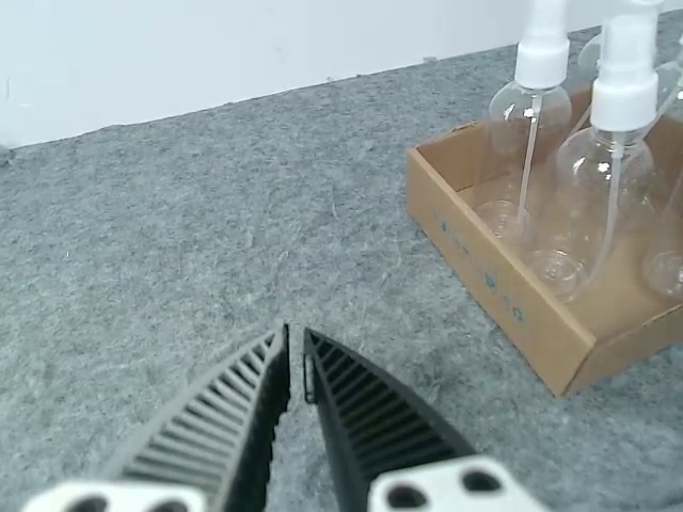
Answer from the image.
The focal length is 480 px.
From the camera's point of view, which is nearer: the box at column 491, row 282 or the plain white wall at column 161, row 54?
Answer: The box.
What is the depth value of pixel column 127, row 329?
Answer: Approx. 31.2 cm.
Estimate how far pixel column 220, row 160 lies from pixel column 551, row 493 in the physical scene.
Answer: Approx. 34.3 cm.
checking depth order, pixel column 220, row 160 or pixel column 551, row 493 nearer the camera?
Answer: Pixel column 551, row 493.
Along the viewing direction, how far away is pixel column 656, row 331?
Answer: Approx. 23.5 cm.
